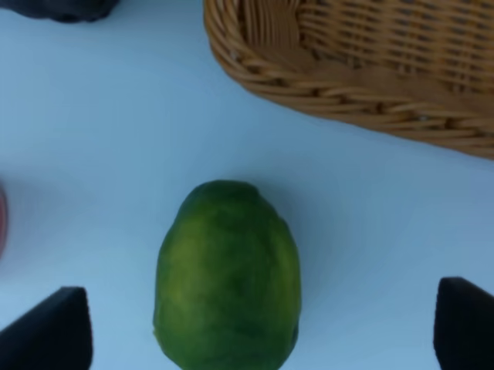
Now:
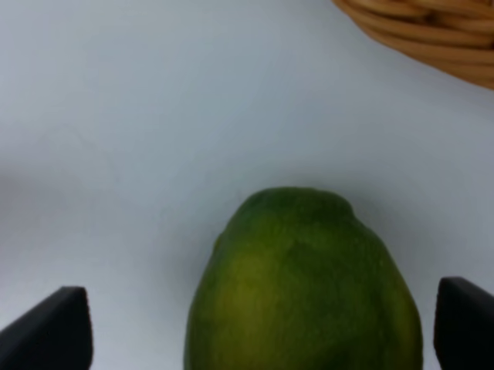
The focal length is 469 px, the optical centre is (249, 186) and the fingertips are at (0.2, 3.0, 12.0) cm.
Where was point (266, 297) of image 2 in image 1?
[200, 242]
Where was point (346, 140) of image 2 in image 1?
[263, 151]
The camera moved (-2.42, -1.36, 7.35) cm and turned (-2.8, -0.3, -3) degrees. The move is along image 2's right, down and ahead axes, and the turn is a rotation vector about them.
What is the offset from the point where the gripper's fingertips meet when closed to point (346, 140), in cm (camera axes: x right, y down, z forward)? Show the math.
Same point in image 1: (263, 151)
Lens distortion: small
Corrected for the turn = (263, 151) rotated by (2.8, 0.3, 3) degrees = (268, 129)
Shift in x = 268 - 346 = -78 px
Pixels from centre = 268 - 249 = 19 px
Depth = (focal length * move right - pixels from centre * move ahead) / shift = (469 * (-2.42) - 19 * 7.35) / (-78) = (-1134.98 - 139.65) / (-78) = -1274.63 / (-78) = 16.3 cm
Right of the camera = (x - centre x) * depth / focal length = (346 - 249) * 16.3 / 469 = 3.4 cm
Down from the camera = (y - centre y) * depth / focal length = (140 - 186) * 16.3 / 469 = -1.6 cm
Offset = (right, down, depth) - fingertips = (3.4, -1.6, 16.3) - (0.2, 3.0, 12.0) = (3.2, -4.6, 4.3) cm
Between the fingers? no
